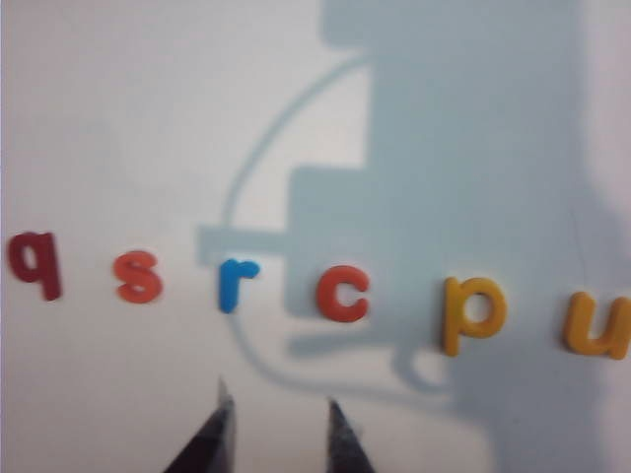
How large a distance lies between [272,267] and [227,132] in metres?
0.060

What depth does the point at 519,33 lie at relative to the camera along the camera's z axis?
15.7 centimetres

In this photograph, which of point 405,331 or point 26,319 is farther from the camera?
point 26,319

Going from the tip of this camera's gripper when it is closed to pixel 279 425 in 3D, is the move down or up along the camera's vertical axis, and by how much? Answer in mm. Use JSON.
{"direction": "down", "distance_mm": 52}

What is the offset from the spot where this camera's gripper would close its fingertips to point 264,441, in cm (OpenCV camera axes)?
(-1.8, 6.1, 11.8)

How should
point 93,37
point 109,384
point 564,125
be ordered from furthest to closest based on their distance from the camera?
point 109,384
point 93,37
point 564,125

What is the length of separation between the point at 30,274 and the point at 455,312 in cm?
19.6

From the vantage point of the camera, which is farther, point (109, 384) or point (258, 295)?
point (109, 384)

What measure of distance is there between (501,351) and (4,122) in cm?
23.8

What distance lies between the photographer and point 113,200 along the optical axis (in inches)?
7.89

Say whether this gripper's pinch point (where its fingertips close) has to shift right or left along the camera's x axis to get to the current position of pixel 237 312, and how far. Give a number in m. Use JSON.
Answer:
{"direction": "left", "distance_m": 0.029}

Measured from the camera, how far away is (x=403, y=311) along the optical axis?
0.187m

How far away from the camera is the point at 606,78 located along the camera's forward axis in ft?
0.509

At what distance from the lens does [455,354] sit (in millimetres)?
182

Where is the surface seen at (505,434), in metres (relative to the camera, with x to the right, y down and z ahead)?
(0.078, 0.084, 0.191)

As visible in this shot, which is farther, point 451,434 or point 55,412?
point 55,412

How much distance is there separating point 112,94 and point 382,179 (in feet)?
0.390

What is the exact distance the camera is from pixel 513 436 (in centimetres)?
19.0

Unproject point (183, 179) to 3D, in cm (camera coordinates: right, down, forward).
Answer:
(-5.9, -2.4, 19.2)

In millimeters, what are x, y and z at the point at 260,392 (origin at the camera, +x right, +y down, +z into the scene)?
(-28, 73, 208)

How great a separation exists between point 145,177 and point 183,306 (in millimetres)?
60

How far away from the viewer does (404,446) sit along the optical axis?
0.201 metres

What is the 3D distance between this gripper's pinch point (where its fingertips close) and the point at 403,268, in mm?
100

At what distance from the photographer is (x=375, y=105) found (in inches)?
6.75

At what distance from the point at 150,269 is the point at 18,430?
0.130 m

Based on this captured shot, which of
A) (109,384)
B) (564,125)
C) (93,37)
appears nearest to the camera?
(564,125)

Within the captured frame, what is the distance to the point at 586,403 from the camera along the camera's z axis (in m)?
0.181
